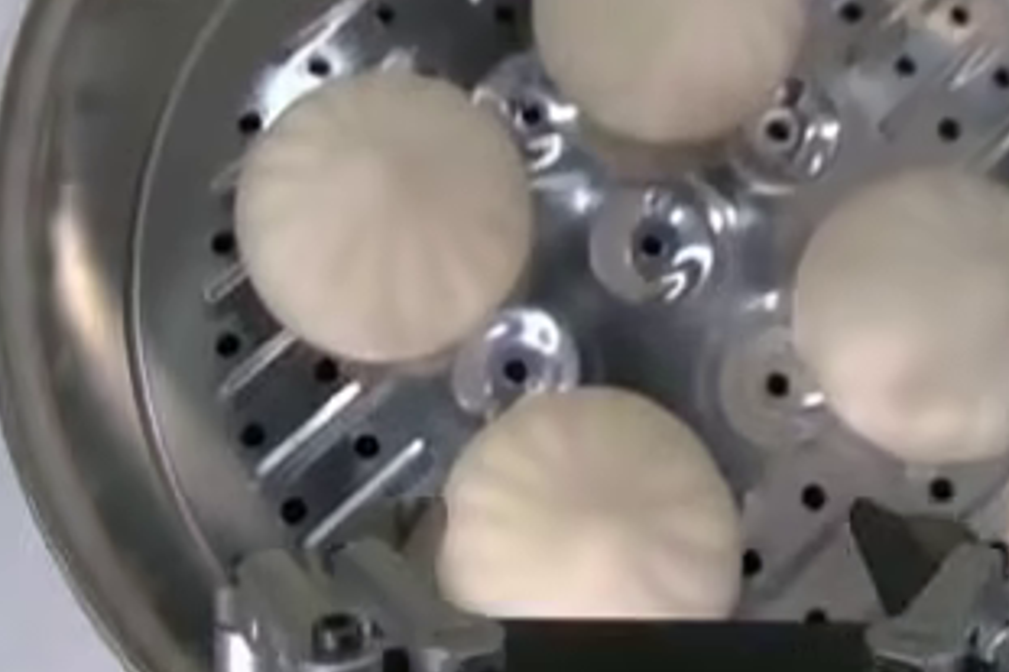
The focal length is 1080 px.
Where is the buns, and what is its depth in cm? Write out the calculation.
Pixel: (381, 212)
Endpoints: (280, 323), (491, 111)
Size in the image = √((491 - 280)² + (323 - 111)²) = 299 px
True size ≈ 7.6 cm
Distance = focal length · true size / size in the image = 1080 · 7.6 / 299 = 27.5 cm
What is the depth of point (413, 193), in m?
0.266
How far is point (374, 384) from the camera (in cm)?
29.6
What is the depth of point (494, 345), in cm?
30.1
